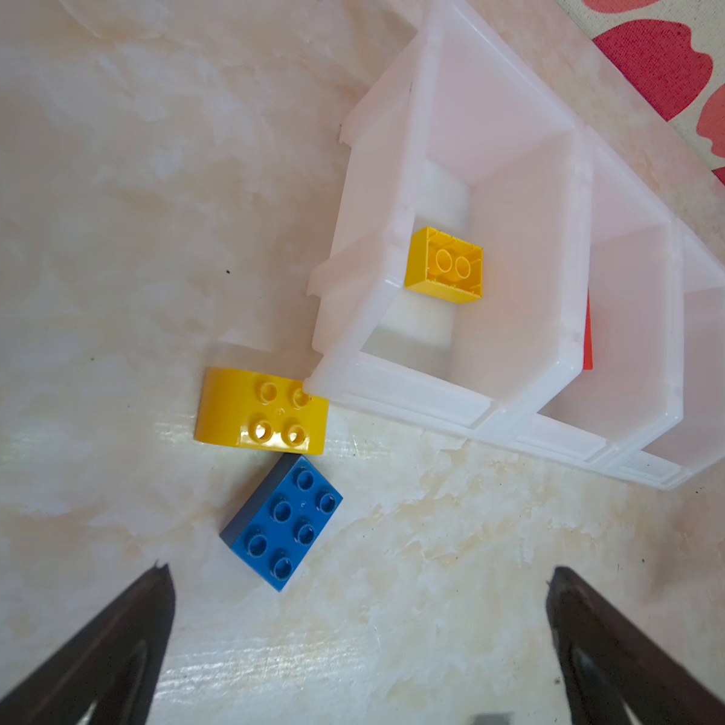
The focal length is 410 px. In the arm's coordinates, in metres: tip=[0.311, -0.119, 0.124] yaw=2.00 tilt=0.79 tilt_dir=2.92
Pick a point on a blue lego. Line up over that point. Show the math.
Blue lego: at (277, 524)
Going straight down, the gripper lands at: (228, 502)
Offset right in the image ≈ 0.018 m
Offset up in the image ≈ -0.009 m
Image right, in the arm's axes = (cos(yaw), sin(yaw)) = (cos(2.00), sin(2.00)) = (-0.416, 0.909)
Image up, in the arm's axes = (-sin(yaw), cos(yaw)) = (-0.909, -0.416)
Move = offset right × image right + offset up × image up = 0.018 × (-0.416, 0.909) + (-0.009) × (-0.909, -0.416) = (0.001, 0.020) m
Goal = tip + move = (0.311, -0.119) + (0.001, 0.020) = (0.312, -0.099) m
Distance to move = √(0.001² + 0.020²) = 0.02002 m
Lined up to begin with (within 0.02 m)? 0.02002 ≥ 0.02, so no
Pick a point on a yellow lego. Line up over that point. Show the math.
Yellow lego: at (257, 411)
Going straight down, the gripper lands at: (228, 502)
Offset right in the image ≈ 0.007 m
Offset up in the image ≈ 0.039 m
Image right, in the arm's axes = (cos(yaw), sin(yaw)) = (cos(2.00), sin(2.00)) = (-0.416, 0.909)
Image up, in the arm's axes = (-sin(yaw), cos(yaw)) = (-0.909, -0.416)
Move = offset right × image right + offset up × image up = 0.007 × (-0.416, 0.909) + 0.039 × (-0.909, -0.416) = (-0.038, -0.010) m
Goal = tip + move = (0.311, -0.119) + (-0.038, -0.010) = (0.273, -0.129) m
Distance to move = √((-0.038)² + (-0.010)²) = 0.039 m
Lined up to begin with (within 0.02 m)? 0.039 ≥ 0.02, so no
